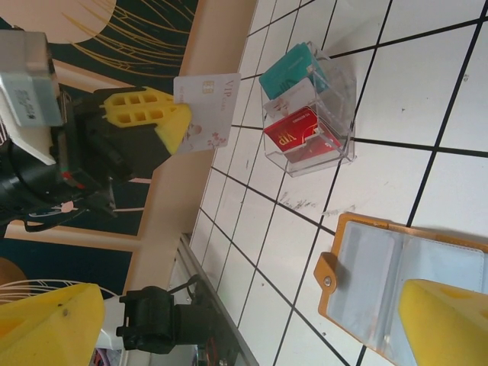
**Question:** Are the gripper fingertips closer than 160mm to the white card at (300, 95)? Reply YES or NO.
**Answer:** NO

